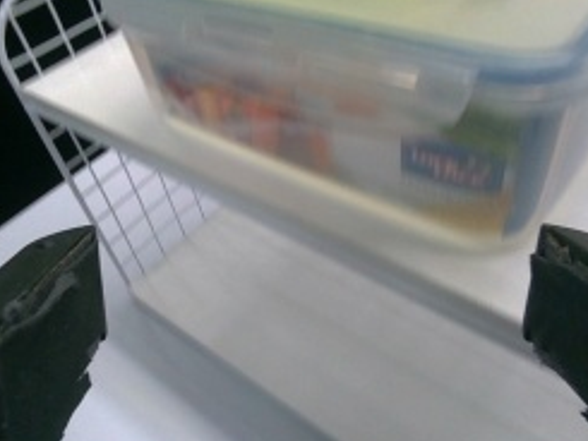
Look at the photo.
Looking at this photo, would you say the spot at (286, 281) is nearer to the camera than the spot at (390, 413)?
No.
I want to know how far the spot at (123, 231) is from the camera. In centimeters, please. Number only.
48.3
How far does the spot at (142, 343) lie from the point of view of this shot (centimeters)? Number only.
40.5
